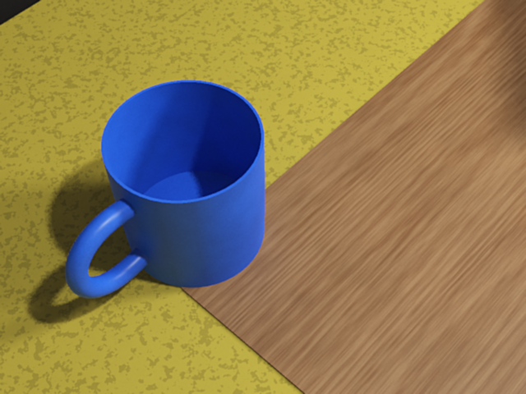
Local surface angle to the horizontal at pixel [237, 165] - 89°
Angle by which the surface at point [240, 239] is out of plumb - 1°
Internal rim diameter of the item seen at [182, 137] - 71mm
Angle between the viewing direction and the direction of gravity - 37°
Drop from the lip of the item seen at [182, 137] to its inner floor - 67mm
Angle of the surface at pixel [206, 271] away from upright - 2°
